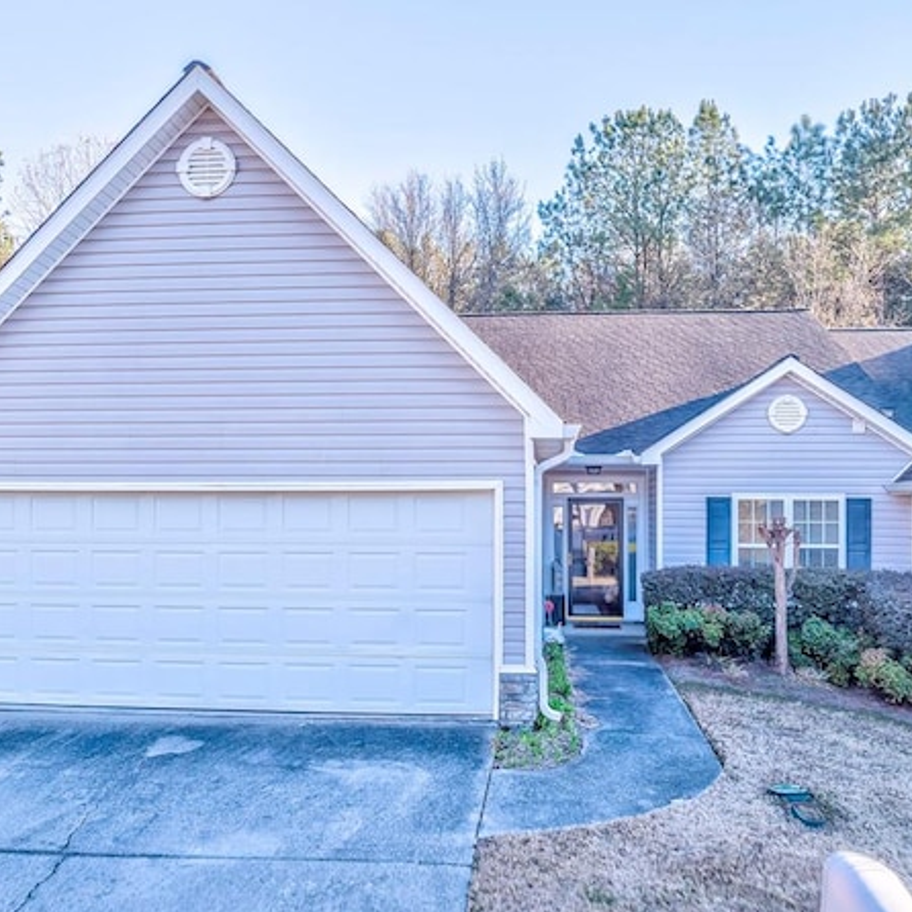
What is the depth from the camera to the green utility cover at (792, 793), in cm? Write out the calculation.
Opposite edges: (767, 791), (814, 796)
Physical span parallel to the image plane ~ 35.8 cm
Span in pixels = sqrt((814 - 767)**2 + (796 - 791)**2) = 47 px
Focal length ~ 720 px
Distance from the camera = focal length * physical span / span in pixels = 720 * 35.8 / 47 = 548.4 cm
